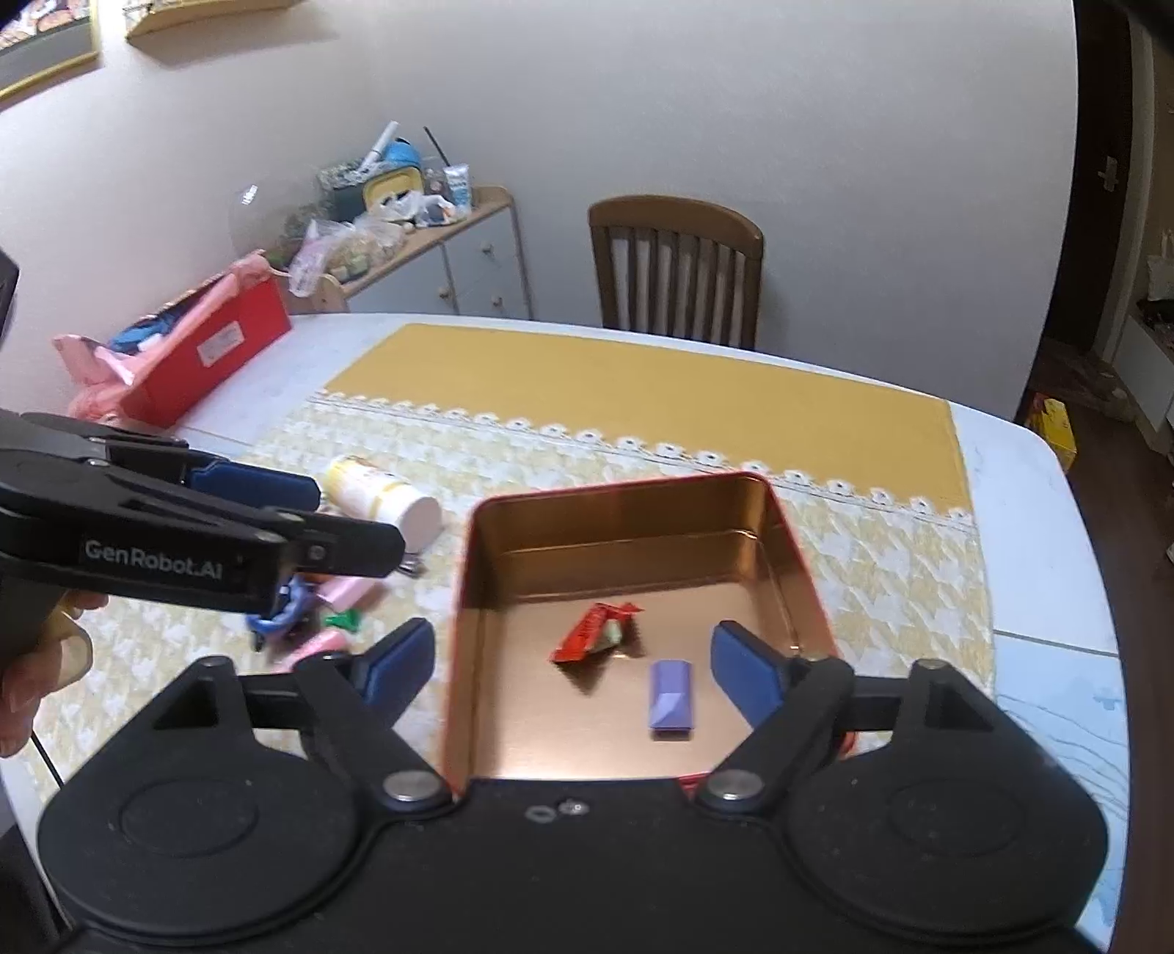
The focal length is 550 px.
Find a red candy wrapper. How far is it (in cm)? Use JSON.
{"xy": [596, 632], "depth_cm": 28.6}
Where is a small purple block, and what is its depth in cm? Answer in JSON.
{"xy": [671, 696], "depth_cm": 26.0}
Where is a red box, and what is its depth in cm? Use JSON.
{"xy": [198, 352], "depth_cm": 62.3}
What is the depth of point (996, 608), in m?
0.285
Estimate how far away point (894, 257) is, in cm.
91.7
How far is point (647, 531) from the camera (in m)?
0.349
